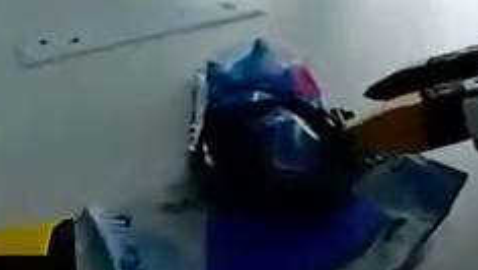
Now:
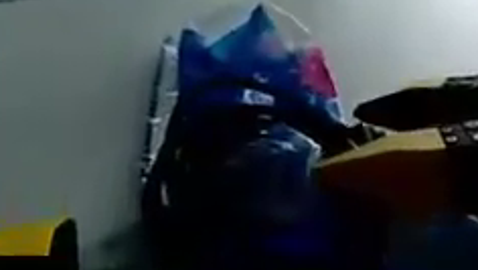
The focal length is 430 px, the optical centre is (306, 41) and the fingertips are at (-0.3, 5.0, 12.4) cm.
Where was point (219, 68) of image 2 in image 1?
[235, 83]
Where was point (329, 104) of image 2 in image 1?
[314, 101]
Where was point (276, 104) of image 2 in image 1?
[275, 98]
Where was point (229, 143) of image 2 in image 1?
[245, 120]
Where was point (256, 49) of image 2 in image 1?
[259, 69]
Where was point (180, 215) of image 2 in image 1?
[218, 167]
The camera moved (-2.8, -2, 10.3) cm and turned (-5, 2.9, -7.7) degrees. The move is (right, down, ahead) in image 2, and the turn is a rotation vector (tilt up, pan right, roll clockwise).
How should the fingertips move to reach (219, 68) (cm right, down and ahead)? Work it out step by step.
Same point in image 1: (235, 83)
Lens distortion: small
Corrected for the turn = (235, 83) rotated by (5, -2.9, 7.7) degrees = (210, 34)
Parallax in y = 34 − 68 = -34 px
Pixels from centre = 34 − 41 = -7 px
Depth = (focal length × move down − pixels from centre × move ahead) / parallax = (430 × (-2) − (-7) × 10.3) / (-34) = (-860 − (-72.1)) / (-34) = -787.9 / (-34) = 23.2 cm
Right of the camera = (x − centre x) × depth / focal length = (219 − 306) × 23.2 / 430 = -4.7 cm
Down from the camera = (y − centre y) × depth / focal length = (68 − 41) × 23.2 / 430 = 1.5 cm
From the fingertips = (right, down, depth) − fingertips = (-4.7, 1.5, 23.2) − (-0.3, 5.0, 12.4) = (-4.4, -3.5, 10.8) cm
If I closed now, would that point be between the fingertips? no
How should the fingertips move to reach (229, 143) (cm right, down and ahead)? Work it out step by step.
Same point in image 1: (245, 120)
Lens distortion: small
Corrected for the turn = (245, 120) rotated by (5, -2.9, 7.7) degrees = (216, 72)
Parallax in y = 72 − 143 = -71 px
Pixels from centre = 72 − 41 = 31 px
Depth = (focal length × move down − pixels from centre × move ahead) / parallax = (430 × (-2) − 31 × 10.3) / (-71) = (-860 − 319.3) / (-71) = -1179.3 / (-71) = 16.6 cm
Right of the camera ≈ -3.0 cm
Down from the camera ≈ 4.1 cm
From the fingertips = (right, down, depth) − fingertips = (-3.0, 4.1, 16.6) − (-0.3, 5.0, 12.4) = (-2.7, -0.9, 4.2) cm
If I closed now, would that point be between the fingertips? no
